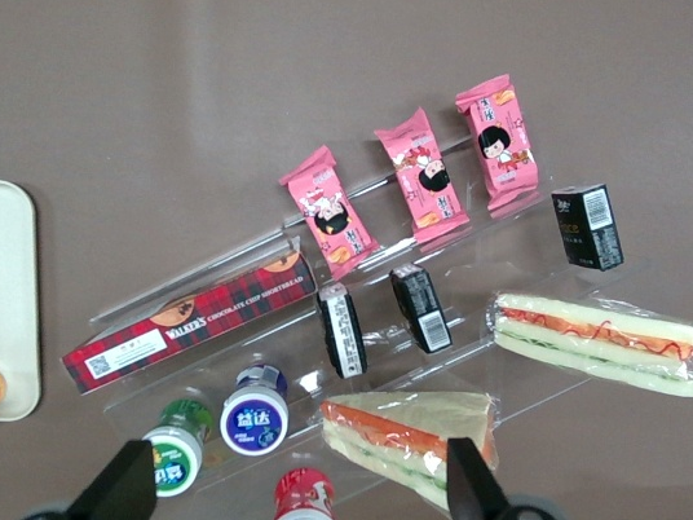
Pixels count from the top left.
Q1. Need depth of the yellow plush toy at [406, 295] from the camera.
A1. not found

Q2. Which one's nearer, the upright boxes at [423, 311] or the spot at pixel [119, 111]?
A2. the upright boxes at [423, 311]

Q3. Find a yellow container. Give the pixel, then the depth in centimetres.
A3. can't see any yellow container

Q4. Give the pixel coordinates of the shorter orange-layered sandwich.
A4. [409, 433]

